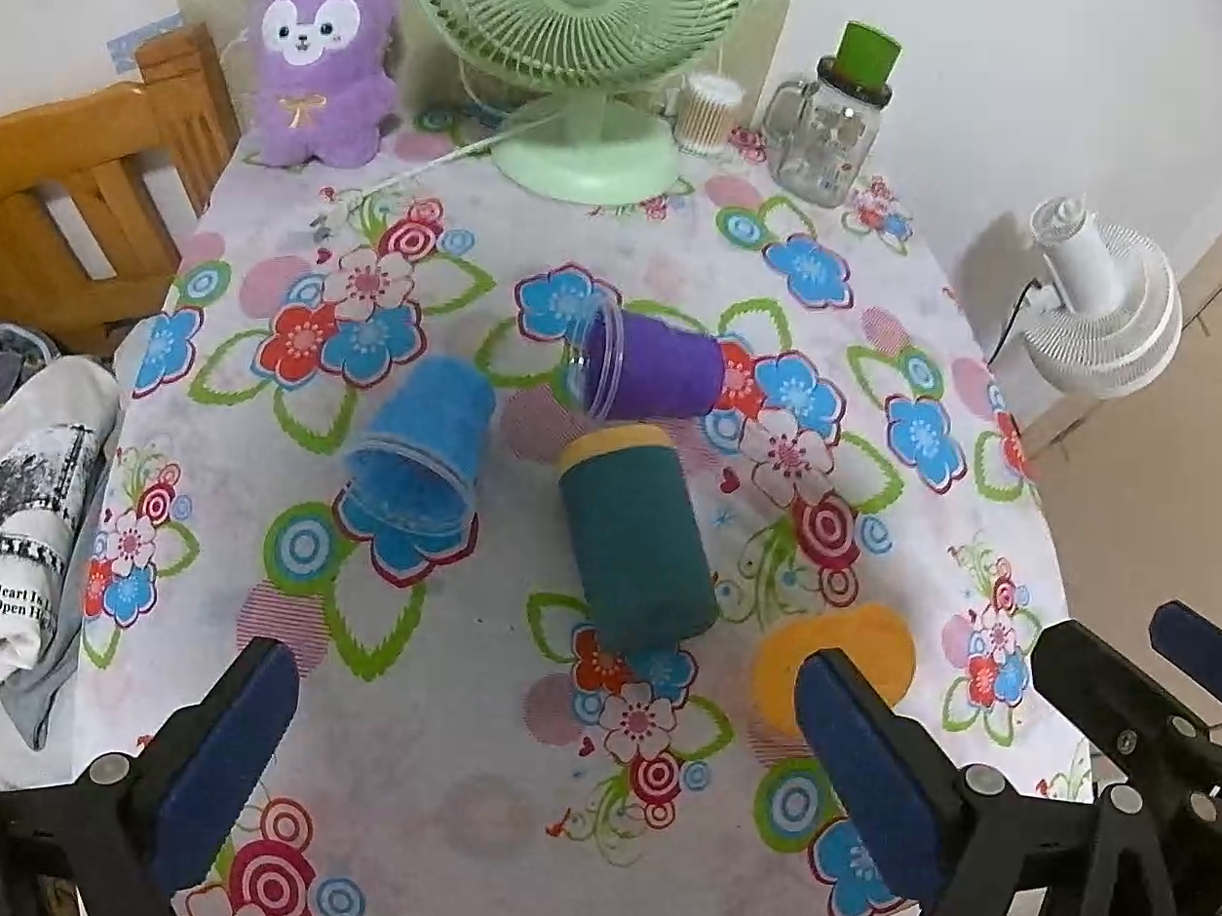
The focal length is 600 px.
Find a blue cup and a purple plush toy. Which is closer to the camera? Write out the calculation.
Blue cup: at (403, 479), depth: about 33.8 cm
Purple plush toy: at (323, 88), depth: about 41.0 cm
Comparison: 33.8 < 41.0
Answer: blue cup
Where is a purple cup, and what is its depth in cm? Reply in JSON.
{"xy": [631, 365], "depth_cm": 32.3}
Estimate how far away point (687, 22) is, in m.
0.289
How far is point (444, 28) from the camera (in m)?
0.319
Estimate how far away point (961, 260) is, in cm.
74.5
